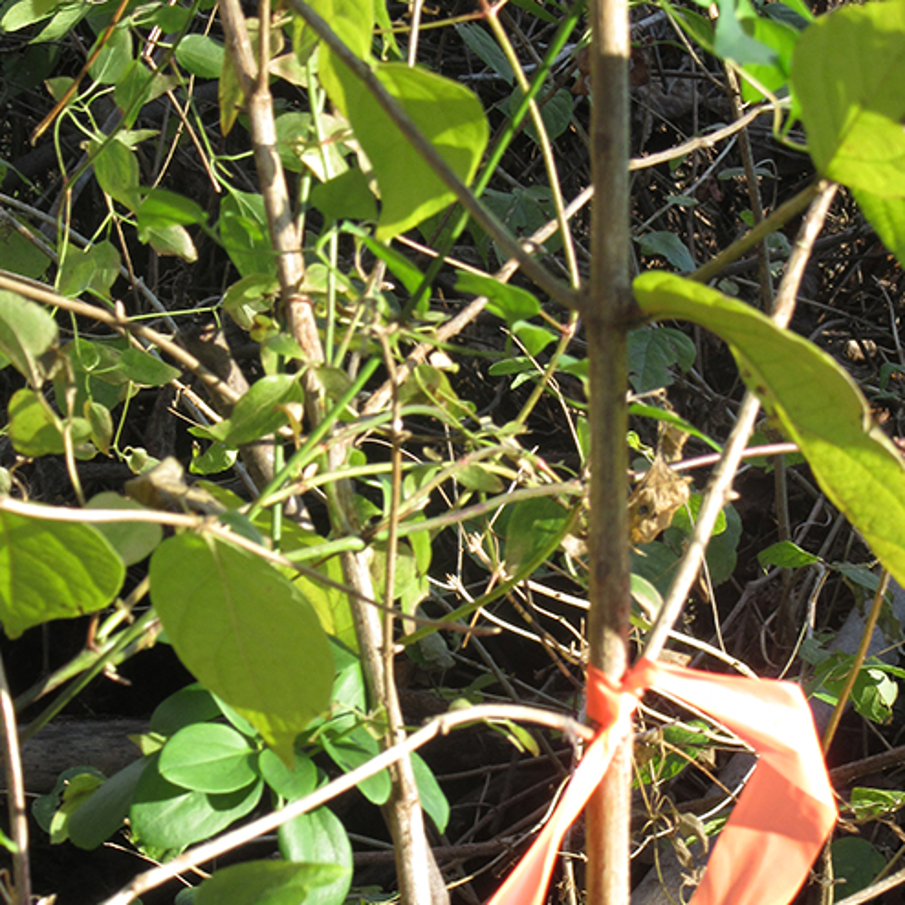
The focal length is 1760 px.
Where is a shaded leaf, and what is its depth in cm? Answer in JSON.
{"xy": [242, 632], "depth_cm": 47.7}
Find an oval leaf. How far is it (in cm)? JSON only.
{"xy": [819, 429], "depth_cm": 38.7}
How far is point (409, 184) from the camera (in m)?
0.465
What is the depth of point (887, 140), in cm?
37.0
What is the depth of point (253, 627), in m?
0.474
